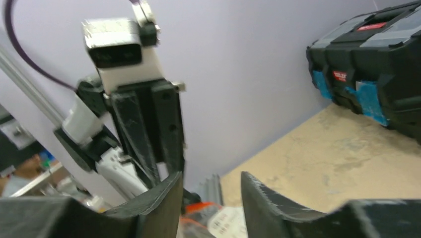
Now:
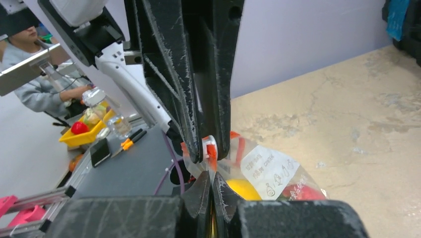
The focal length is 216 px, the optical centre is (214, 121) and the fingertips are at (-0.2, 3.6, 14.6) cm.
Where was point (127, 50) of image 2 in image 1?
[121, 154]
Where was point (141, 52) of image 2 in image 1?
[129, 156]
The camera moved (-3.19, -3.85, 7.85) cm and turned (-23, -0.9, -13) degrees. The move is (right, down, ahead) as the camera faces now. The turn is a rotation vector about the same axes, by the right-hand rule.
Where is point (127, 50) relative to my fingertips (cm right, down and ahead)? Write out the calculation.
Match in image 1: (121, 154)
Lens distortion: small
Without the rotation = (121, 154) rotated by (23, 0.9, 13) degrees = (126, 44)
Shift in y = 44 − 50 = -6 px, too small to triangulate
Depth ≈ 15.6 cm
Right of the camera = (x − centre x) × depth ÷ focal length = (127 − 214) × 15.6 ÷ 216 = -6.3 cm
Down from the camera = (y − centre y) × depth ÷ focal length = (50 − 121) × 15.6 ÷ 216 = -5.1 cm
Offset = (right, down, depth) − fingertips = (-6.3, -5.1, 15.6) − (-0.2, 3.6, 14.6) = (-6.1, -8.7, 1.0) cm
Between the fingers? no
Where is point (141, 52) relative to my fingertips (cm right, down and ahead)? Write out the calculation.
Match in image 1: (129, 156)
Lens distortion: small
Without the rotation = (129, 156) rotated by (23, 0.9, 13) degrees = (134, 48)
Shift in x = 134 − 141 = -7 px, too small to triangulate
Depth ≈ 14.4 cm
Right of the camera = (x − centre x) × depth ÷ focal length = (141 − 214) × 14.4 ÷ 216 = -4.9 cm
Down from the camera = (y − centre y) × depth ÷ focal length = (52 − 121) × 14.4 ÷ 216 = -4.6 cm
Offset = (right, down, depth) − fingertips = (-4.9, -4.6, 14.4) − (-0.2, 3.6, 14.6) = (-4.7, -8.2, -0.2) cm
Between the fingers? no
